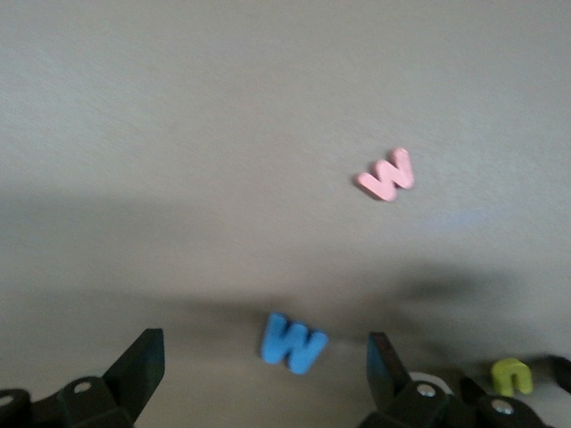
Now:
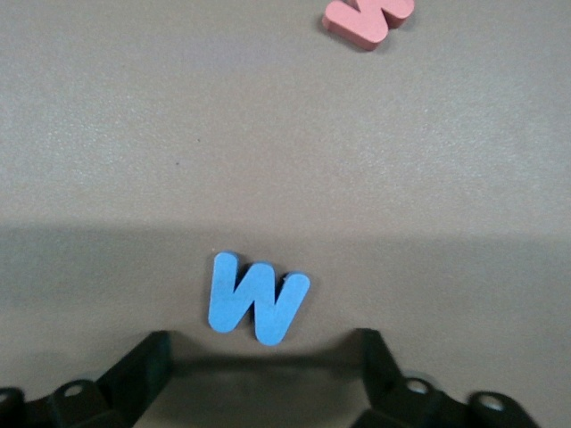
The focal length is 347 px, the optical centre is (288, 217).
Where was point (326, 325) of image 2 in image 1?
[332, 363]
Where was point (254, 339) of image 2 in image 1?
[289, 369]
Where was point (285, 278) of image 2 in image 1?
[311, 333]
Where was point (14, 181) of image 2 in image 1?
[148, 257]
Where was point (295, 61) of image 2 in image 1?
[334, 200]
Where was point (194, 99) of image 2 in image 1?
[269, 217]
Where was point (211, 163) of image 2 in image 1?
[274, 258]
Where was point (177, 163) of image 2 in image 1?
[253, 256]
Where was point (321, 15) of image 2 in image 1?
[354, 176]
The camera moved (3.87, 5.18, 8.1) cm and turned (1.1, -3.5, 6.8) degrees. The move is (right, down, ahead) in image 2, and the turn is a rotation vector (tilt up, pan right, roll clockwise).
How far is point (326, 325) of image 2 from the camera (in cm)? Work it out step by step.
Match in image 1: (332, 363)
Lens distortion: small
With the camera's turn undone = (332, 363) rotated by (-1.1, 3.5, -6.8) degrees = (372, 365)
Disparity in x = 372 - 326 = 46 px
Pixels from centre = 372 - 288 = 84 px
Depth = (focal length · move right - pixels from centre · move ahead) / disparity = (347 · 3.87 - 84 · 8.1) / 46 = (1342.89 - 680.4) / 46 = 662.49 / 46 = 14.4 cm
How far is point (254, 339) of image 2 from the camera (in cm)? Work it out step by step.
Match in image 1: (289, 369)
Lens distortion: small
With the camera's turn undone = (289, 369) rotated by (-1.1, 3.5, -6.8) degrees = (329, 375)
Disparity in x = 329 - 254 = 75 px
Pixels from centre = 329 - 288 = 41 px
Depth = (focal length · move right - pixels from centre · move ahead) / disparity = (347 · 3.87 - 41 · 8.1) / 75 = (1342.89 - 332.1) / 75 = 1010.79 / 75 = 13.5 cm
